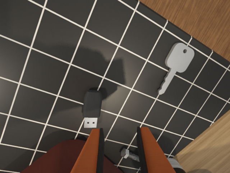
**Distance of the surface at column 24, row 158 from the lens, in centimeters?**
That's 14.6 cm.

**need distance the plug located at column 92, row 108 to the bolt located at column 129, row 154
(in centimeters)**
I'd say 7.6 cm.

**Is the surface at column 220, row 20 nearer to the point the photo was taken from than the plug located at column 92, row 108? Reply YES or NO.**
NO.

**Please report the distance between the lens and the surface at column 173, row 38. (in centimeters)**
I'd say 13.7 cm.

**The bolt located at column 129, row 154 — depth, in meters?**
Estimated at 0.167 m.

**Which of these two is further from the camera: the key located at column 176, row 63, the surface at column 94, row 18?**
The key located at column 176, row 63 is further away.

